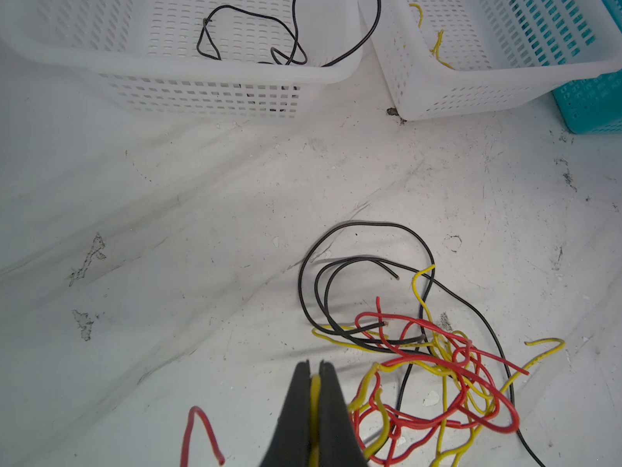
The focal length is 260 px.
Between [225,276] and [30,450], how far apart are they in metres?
0.181

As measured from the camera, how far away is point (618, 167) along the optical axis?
14.78 inches

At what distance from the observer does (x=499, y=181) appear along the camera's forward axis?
1.103ft

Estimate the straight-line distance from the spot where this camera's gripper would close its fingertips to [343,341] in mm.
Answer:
172

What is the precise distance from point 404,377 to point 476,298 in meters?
0.117

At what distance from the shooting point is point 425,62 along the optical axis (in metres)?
0.227

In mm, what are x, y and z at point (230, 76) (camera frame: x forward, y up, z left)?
(197, 110, 60)

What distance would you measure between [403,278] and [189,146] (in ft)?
0.880

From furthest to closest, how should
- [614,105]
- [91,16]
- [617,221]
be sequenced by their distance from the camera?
[617,221] > [614,105] > [91,16]

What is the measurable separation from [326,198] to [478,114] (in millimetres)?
257

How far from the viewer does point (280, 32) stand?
0.340 m

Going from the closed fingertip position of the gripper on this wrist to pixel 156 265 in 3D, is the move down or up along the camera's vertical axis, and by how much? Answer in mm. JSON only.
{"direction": "up", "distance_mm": 21}

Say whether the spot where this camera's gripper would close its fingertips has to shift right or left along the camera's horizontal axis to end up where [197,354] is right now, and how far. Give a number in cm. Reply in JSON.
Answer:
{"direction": "left", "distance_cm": 10.2}

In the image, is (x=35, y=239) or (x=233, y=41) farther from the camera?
(x=233, y=41)

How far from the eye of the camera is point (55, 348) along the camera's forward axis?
0.733 feet

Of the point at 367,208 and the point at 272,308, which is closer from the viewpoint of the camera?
the point at 272,308

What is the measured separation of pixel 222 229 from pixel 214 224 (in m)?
0.010

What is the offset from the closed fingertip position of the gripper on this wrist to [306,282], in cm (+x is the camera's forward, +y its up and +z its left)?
(17.2, 0.3, 0.6)

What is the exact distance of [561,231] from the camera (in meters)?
0.329

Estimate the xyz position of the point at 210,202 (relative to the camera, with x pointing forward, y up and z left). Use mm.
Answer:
(275, 30, 105)

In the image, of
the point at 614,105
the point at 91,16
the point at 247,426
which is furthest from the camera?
the point at 614,105

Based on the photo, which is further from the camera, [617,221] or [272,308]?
[617,221]

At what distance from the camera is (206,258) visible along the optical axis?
25.9cm

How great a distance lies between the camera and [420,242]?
0.297 meters

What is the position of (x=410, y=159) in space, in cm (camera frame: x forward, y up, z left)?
(32.5, 8.6, -12.5)

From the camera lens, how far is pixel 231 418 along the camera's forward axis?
22.7 centimetres

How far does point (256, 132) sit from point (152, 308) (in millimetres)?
200
